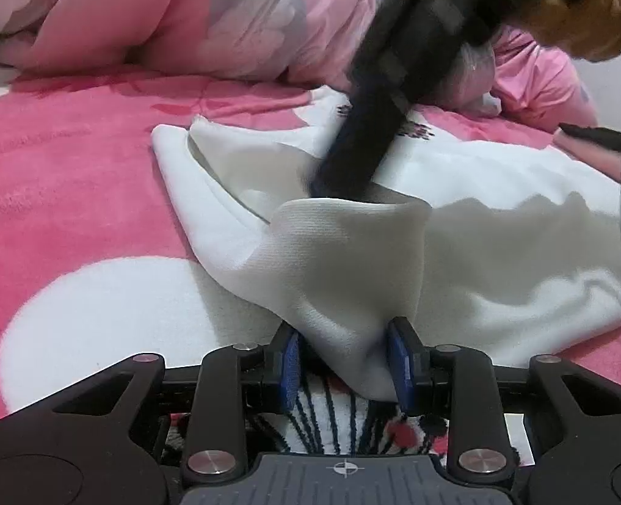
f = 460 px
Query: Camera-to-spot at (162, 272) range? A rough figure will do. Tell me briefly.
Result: The spot at (162, 272) sits about 7 inches away.
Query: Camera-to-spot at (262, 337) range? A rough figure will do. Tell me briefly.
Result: The spot at (262, 337) sits about 6 inches away.
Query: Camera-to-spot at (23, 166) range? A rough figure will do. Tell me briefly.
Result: The spot at (23, 166) sits about 9 inches away.
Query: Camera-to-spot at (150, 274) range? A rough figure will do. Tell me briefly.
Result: The spot at (150, 274) sits about 7 inches away.
